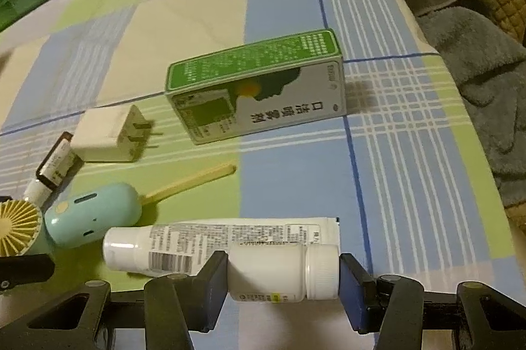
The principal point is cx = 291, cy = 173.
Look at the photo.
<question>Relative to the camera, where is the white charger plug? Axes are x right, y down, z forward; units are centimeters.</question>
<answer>(-13.4, -2.9, 26.4)</answer>
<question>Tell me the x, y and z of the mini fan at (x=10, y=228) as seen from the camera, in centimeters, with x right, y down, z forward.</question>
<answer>(-17.6, 3.6, 19.1)</answer>
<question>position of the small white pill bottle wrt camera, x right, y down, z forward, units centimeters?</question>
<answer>(0.3, 3.7, 13.6)</answer>
